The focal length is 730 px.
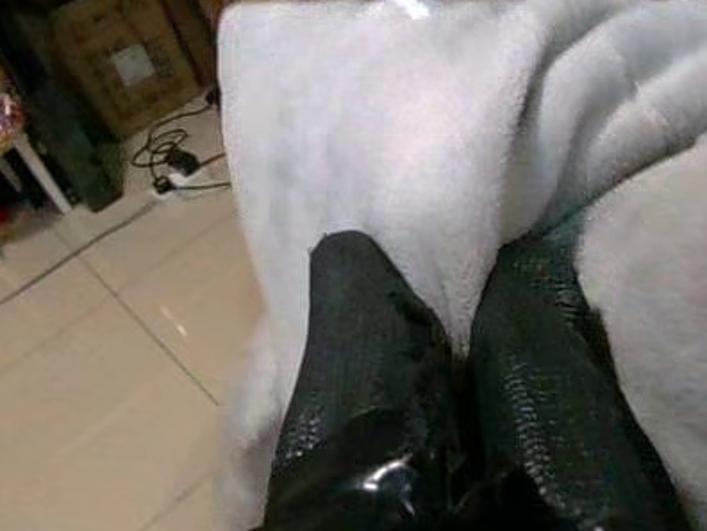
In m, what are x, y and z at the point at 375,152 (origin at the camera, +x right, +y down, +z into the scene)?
(0.003, -0.015, 0.098)

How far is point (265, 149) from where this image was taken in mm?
142

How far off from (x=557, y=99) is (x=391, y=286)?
0.03 meters

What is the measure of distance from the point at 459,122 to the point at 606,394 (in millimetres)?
40

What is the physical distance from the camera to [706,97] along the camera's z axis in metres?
0.08

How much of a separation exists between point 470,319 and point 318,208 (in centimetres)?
4.3

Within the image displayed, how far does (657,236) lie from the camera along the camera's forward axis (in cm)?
7.2

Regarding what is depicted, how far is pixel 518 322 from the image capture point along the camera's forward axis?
0.07 metres

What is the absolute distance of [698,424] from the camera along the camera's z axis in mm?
62

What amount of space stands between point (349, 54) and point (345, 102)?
15mm

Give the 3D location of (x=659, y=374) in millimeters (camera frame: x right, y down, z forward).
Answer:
(28, 10, 65)

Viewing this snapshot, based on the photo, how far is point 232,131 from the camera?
0.522ft

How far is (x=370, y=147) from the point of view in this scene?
3.94 inches

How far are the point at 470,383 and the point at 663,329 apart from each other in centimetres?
1.9

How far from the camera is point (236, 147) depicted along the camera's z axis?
0.514 feet

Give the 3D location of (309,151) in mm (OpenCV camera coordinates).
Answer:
(-8, -20, 123)

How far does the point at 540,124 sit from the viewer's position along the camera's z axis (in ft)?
0.28

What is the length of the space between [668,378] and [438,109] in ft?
0.15
